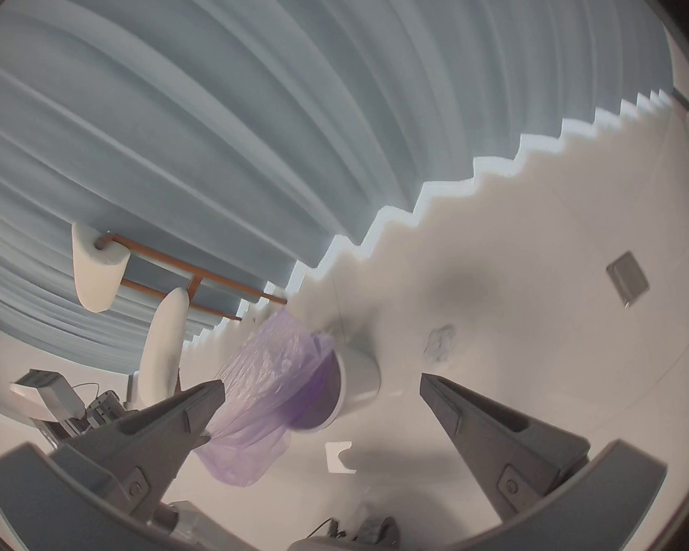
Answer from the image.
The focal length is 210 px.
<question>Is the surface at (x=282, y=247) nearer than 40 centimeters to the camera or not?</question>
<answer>no</answer>
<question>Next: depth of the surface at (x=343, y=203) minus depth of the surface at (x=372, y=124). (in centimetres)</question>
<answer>21.1 centimeters</answer>
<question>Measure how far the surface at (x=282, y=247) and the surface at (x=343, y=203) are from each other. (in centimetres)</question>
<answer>24.5 centimeters</answer>
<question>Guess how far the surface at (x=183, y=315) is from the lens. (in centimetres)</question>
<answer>48.4 centimeters</answer>
